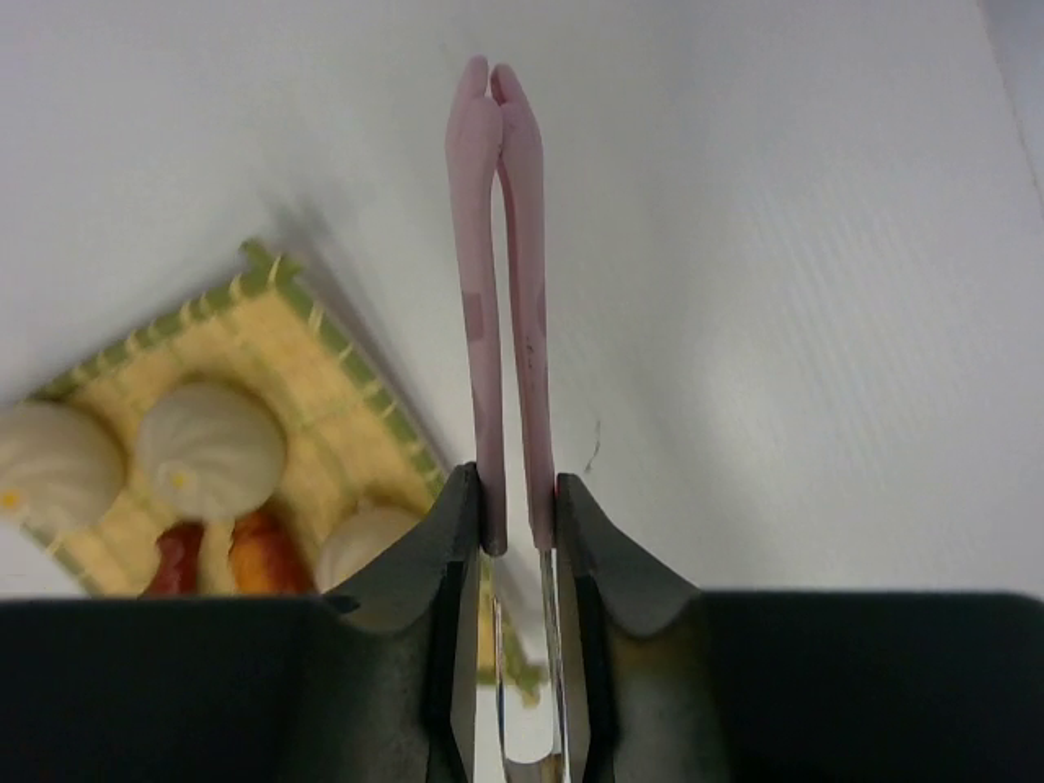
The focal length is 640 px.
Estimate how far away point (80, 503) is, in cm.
26.9
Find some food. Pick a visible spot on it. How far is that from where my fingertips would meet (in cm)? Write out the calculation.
Where the fingertips would meet: pixel (520, 481), depth ~ 14.9 cm
Food: pixel (212, 447), depth ~ 24.7 cm
Ahead = object depth - fingertip depth = 24.7 - 14.9 = 9.8 cm
Right of the fingertips ~ -12.1 cm
Down from the fingertips ~ 0.0 cm
Total distance = sqrt(ahead**2 + right**2 + down**2) = sqrt(9.8**2 + (-12.1)**2 + 0.0**2) = 15.6 cm
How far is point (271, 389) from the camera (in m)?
0.262
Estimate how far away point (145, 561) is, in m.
0.315
